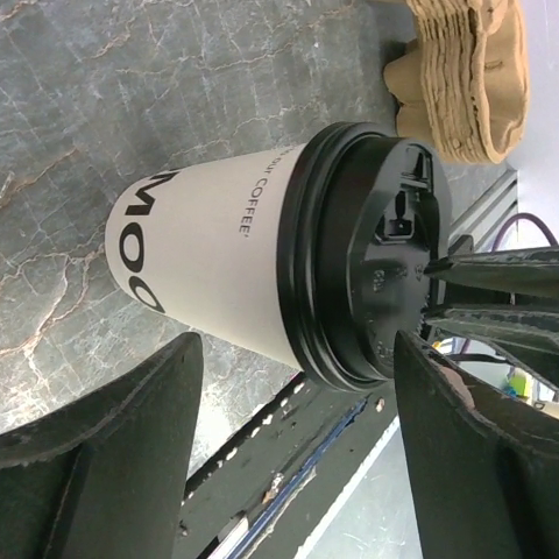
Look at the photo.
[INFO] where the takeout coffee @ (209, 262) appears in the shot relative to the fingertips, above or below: above
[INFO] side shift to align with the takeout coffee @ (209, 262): left: 0.03 m
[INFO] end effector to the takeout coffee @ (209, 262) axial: 0.03 m
